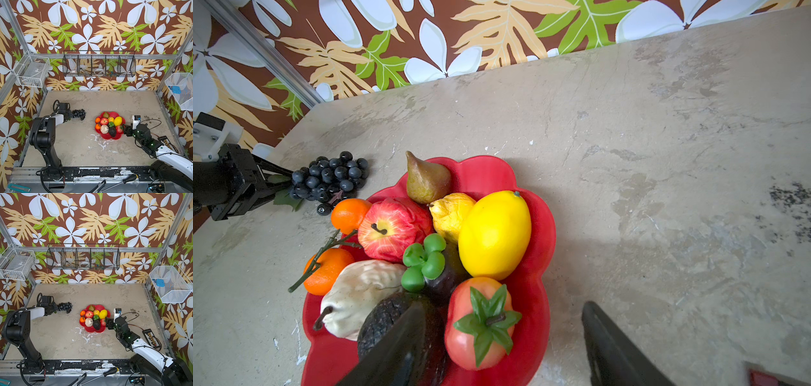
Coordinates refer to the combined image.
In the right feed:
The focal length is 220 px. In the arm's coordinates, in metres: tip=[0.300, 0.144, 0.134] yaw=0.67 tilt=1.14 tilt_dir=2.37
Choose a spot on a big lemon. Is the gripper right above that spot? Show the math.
Big lemon: pixel (496, 234)
Where the gripper would land: (530, 337)
Error right in the picture ≈ -0.019 m
Error up in the picture ≈ 0.068 m
Picture right, in the arm's axes = (cos(yaw), sin(yaw)) = (cos(0.67), sin(0.67)) = (0.784, 0.621)
Picture up, in the arm's axes = (-sin(yaw), cos(yaw)) = (-0.621, 0.784)
Move = error right × picture right + error up × picture up = -0.019 × (0.784, 0.621) + 0.068 × (-0.621, 0.784) = (-0.057, 0.042) m
Target = tip + move = (0.300, 0.144) + (-0.057, 0.042) = (0.243, 0.186) m
Length of the move = √((-0.057)² + 0.042²) = 0.071 m
Lined up (within 0.02 m)? 0.071 ≥ 0.02, so no
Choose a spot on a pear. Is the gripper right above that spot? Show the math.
Pear: pixel (425, 181)
Where the gripper would land: (530, 337)
Error right in the picture ≈ -0.099 m
Error up in the picture ≈ 0.139 m
Picture right, in the arm's axes = (cos(yaw), sin(yaw)) = (cos(0.67), sin(0.67)) = (0.784, 0.621)
Picture up, in the arm's axes = (-sin(yaw), cos(yaw)) = (-0.621, 0.784)
Move = error right × picture right + error up × picture up = -0.099 × (0.784, 0.621) + 0.139 × (-0.621, 0.784) = (-0.164, 0.047) m
Target = tip + move = (0.300, 0.144) + (-0.164, 0.047) = (0.136, 0.191) m
Length of the move = √((-0.164)² + 0.047²) = 0.171 m
Lined up (within 0.02 m)? 0.171 ≥ 0.02, so no
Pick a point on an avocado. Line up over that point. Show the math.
Avocado: pixel (383, 320)
Where the gripper would land: (530, 337)
Error right in the picture ≈ -0.099 m
Error up in the picture ≈ 0.011 m
Picture right, in the arm's axes = (cos(yaw), sin(yaw)) = (cos(0.67), sin(0.67)) = (0.784, 0.621)
Picture up, in the arm's axes = (-sin(yaw), cos(yaw)) = (-0.621, 0.784)
Move = error right × picture right + error up × picture up = -0.099 × (0.784, 0.621) + 0.011 × (-0.621, 0.784) = (-0.084, -0.053) m
Target = tip + move = (0.300, 0.144) + (-0.084, -0.053) = (0.216, 0.091) m
Length of the move = √((-0.084)² + (-0.053)²) = 0.099 m
Lined up before moving (within 0.02 m)? 0.099 ≥ 0.02, so no
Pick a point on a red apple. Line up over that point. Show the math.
Red apple: pixel (391, 229)
Where the gripper would land: (530, 337)
Error right in the picture ≈ -0.128 m
Error up in the picture ≈ 0.089 m
Picture right, in the arm's axes = (cos(yaw), sin(yaw)) = (cos(0.67), sin(0.67)) = (0.784, 0.621)
Picture up, in the arm's axes = (-sin(yaw), cos(yaw)) = (-0.621, 0.784)
Move = error right × picture right + error up × picture up = -0.128 × (0.784, 0.621) + 0.089 × (-0.621, 0.784) = (-0.156, -0.010) m
Target = tip + move = (0.300, 0.144) + (-0.156, -0.010) = (0.144, 0.134) m
Length of the move = √((-0.156)² + (-0.010)²) = 0.156 m
Lined up before moving (within 0.02 m)? 0.156 ≥ 0.02, so no
